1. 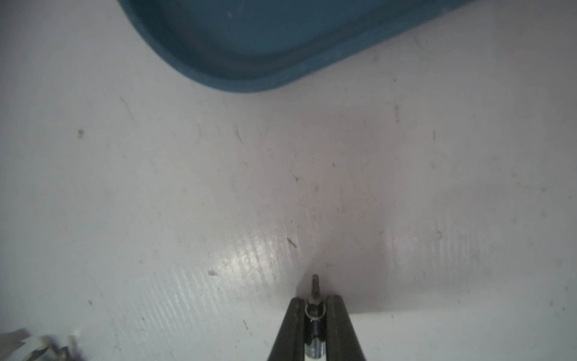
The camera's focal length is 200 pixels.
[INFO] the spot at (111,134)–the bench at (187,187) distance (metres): 0.03
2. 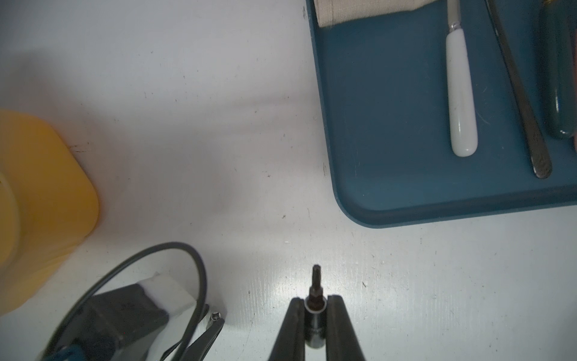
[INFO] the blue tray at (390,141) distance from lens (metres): 0.17
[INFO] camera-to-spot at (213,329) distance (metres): 0.20
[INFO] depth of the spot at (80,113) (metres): 0.22
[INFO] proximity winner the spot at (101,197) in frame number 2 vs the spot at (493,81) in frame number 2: spot at (493,81) in frame number 2
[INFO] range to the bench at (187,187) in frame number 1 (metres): 0.08
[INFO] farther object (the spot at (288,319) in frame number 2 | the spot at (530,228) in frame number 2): spot at (530,228) in frame number 2
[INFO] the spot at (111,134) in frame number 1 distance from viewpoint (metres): 0.08
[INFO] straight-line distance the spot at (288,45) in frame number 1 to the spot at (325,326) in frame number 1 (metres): 0.10
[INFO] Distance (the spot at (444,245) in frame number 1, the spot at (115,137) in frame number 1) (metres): 0.14
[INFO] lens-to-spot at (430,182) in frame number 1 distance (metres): 0.08
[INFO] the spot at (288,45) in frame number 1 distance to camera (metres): 0.06
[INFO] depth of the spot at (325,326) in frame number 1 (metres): 0.08
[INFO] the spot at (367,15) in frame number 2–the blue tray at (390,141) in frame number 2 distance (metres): 0.09
